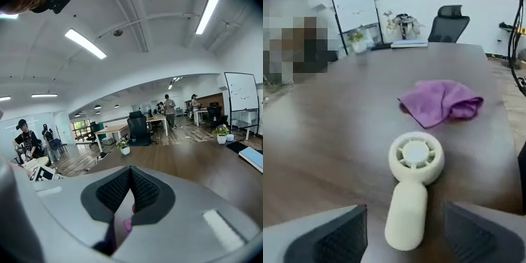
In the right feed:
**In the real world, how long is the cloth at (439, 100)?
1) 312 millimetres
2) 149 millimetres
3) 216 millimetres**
2

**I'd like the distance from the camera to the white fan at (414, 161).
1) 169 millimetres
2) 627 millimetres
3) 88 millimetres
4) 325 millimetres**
1

